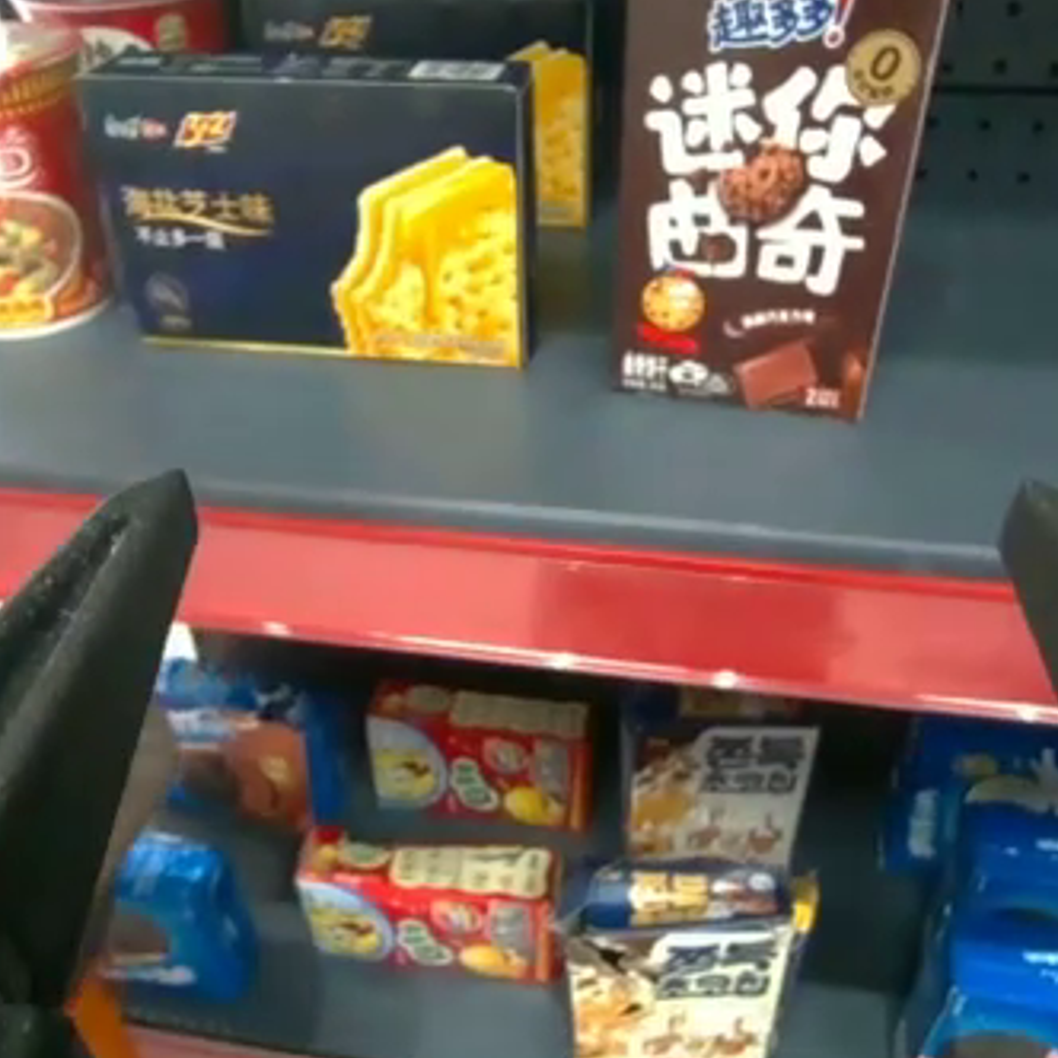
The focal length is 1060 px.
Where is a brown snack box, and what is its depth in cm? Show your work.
Position in the image: (782, 74)
Opposite edges: (623, 188), (903, 201)
Size in pixels = √((903 − 623)² + (201 − 188)²) = 280 px
Physical size ≈ 8.4 cm
Depth = focal length × physical size ÷ size in pixels = 1060 × 8.4 ÷ 280 = 31.8 cm
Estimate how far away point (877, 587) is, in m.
0.31
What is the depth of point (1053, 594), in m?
0.12
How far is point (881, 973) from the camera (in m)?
0.61
